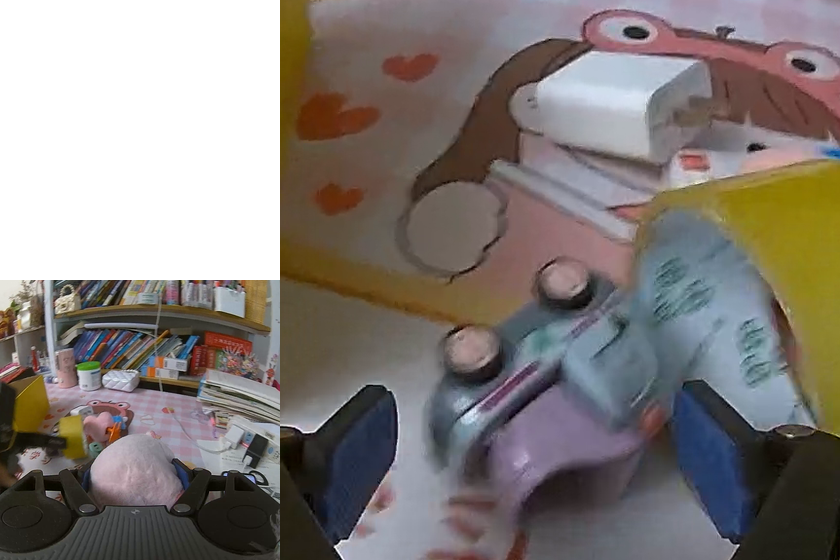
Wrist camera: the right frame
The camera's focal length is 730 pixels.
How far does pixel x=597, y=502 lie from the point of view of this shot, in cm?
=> 18.0 centimetres.
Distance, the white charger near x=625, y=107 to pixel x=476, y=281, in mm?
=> 78 millimetres.
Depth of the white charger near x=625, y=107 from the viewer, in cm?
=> 24.2 centimetres.
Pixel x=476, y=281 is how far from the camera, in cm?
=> 22.9 centimetres.
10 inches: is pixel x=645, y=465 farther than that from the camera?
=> No.
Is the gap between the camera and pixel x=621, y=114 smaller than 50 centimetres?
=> Yes.
